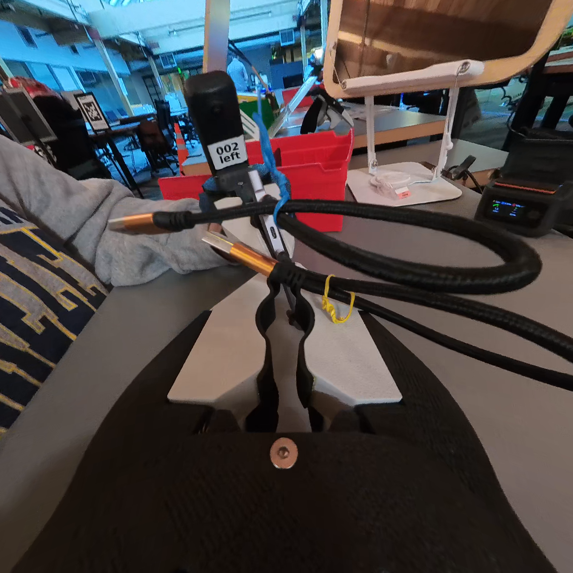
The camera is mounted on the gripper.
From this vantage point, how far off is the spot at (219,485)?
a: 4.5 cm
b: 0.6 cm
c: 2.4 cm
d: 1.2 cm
a: 4.5 cm
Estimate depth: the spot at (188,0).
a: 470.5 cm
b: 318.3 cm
a: 470.5 cm
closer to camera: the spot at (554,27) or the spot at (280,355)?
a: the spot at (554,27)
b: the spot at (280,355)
b: the spot at (280,355)
